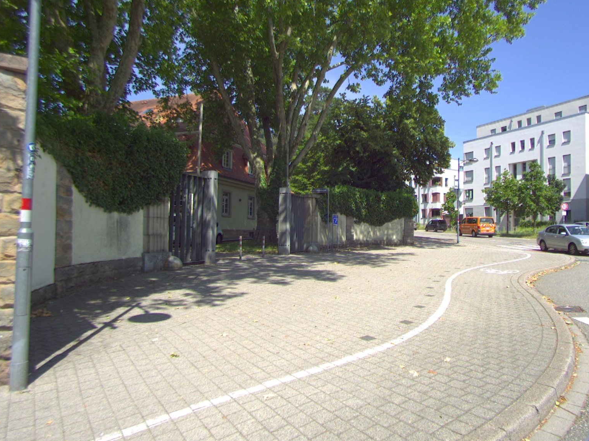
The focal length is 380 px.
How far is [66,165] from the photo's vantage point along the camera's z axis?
734 centimetres

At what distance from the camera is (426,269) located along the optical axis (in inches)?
443

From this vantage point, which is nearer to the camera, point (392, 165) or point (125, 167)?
point (125, 167)

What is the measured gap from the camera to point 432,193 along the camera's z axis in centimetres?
7024

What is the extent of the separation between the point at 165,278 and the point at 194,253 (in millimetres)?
3162

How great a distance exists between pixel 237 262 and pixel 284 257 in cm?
289

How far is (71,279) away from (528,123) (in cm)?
5881

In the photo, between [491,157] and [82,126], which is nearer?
[82,126]

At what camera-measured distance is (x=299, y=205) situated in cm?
1912

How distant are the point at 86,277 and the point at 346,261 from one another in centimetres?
830

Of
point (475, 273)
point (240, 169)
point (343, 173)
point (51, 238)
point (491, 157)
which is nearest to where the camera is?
point (51, 238)

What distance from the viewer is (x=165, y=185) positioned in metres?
10.6

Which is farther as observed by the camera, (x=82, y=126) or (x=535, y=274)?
(x=535, y=274)

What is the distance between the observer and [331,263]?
13125 millimetres

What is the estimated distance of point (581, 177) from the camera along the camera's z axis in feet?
143

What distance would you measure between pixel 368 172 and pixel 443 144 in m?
6.07

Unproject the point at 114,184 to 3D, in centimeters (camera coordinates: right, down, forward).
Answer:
(-410, -79, 901)

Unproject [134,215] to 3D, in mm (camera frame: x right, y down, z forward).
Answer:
(-4029, -110, 9908)

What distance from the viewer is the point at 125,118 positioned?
9.87 metres

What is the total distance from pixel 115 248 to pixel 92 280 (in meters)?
1.08

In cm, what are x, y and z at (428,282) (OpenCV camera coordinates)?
(314, 139, 879)

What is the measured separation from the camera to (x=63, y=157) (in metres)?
7.27

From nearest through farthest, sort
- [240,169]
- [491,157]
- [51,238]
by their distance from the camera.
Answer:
[51,238] < [240,169] < [491,157]
